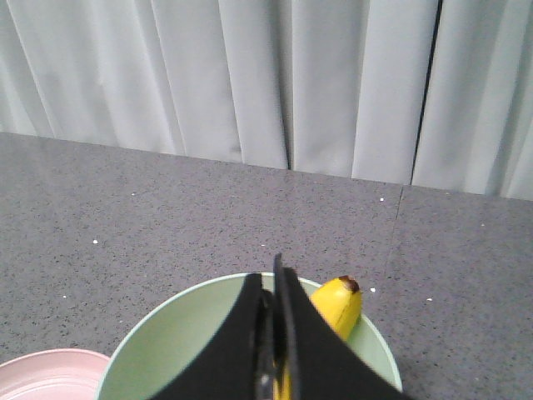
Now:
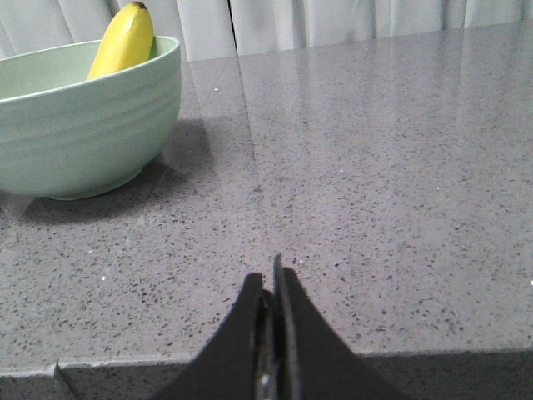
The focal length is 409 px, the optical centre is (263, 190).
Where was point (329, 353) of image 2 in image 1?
on the gripper
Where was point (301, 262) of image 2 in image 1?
out of view
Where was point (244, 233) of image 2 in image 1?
out of view
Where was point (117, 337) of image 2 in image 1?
out of view
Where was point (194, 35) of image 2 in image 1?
[367, 156]
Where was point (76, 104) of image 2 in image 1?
out of view
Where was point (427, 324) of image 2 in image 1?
out of view
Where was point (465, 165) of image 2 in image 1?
out of view
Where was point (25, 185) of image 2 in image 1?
out of view
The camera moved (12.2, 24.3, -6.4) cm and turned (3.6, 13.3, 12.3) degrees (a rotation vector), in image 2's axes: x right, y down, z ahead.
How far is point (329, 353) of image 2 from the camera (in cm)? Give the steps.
Match in image 1: it moves with the camera, so can't triangulate
Depth ≈ 7.3 cm
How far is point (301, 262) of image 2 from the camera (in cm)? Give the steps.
Match in image 1: out of view, so can't triangulate
Depth ≈ 23.0 cm
